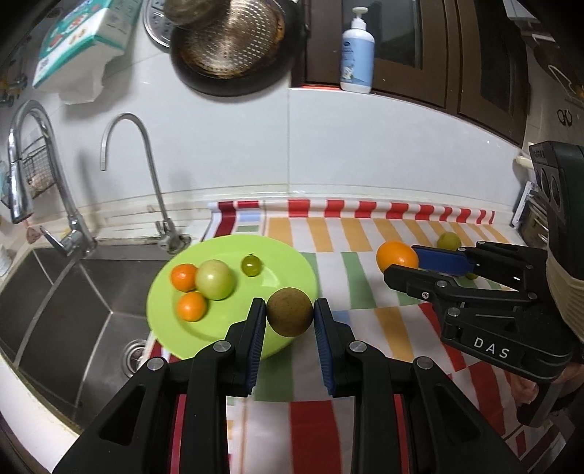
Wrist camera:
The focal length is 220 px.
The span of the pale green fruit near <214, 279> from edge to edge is 51 mm.
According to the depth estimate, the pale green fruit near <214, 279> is 248 mm from the camera.
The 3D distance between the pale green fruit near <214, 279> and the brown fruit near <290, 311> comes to 159 mm.
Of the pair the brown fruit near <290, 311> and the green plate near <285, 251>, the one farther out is the green plate.
